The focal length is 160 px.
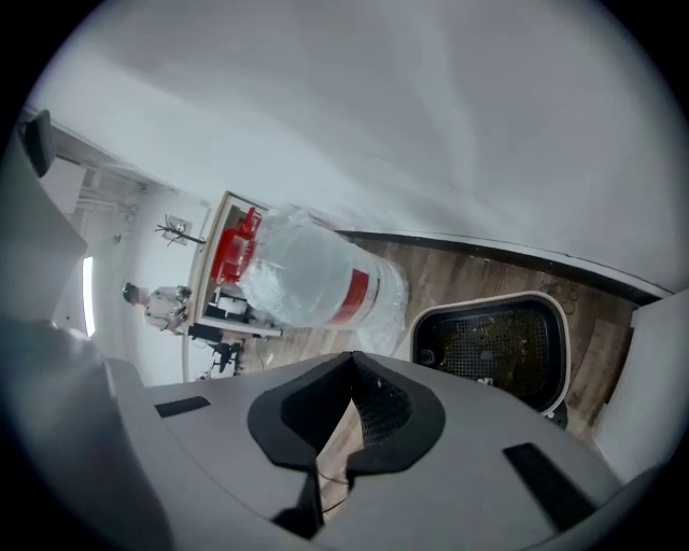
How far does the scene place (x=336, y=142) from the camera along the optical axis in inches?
8.53

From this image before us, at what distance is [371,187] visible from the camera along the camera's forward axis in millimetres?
319

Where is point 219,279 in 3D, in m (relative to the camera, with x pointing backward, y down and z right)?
(-0.245, 0.014, -0.235)

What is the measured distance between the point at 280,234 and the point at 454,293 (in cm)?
47.8

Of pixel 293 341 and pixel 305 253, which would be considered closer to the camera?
pixel 305 253

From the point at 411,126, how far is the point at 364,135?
0.069 metres

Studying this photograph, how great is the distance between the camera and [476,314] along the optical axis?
0.800 feet

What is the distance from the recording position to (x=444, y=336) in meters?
0.281

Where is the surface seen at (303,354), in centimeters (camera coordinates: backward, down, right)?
(-98.5, 54.8, -31.3)

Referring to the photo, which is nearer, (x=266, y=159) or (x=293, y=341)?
(x=266, y=159)

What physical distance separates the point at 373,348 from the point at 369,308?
0.224 m

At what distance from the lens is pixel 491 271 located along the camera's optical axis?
348mm

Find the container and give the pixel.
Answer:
[494, 344]

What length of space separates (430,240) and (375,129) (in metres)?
0.346

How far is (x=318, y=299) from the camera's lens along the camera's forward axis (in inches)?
13.70

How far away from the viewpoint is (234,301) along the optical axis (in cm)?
271.4

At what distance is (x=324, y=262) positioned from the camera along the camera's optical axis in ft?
1.145
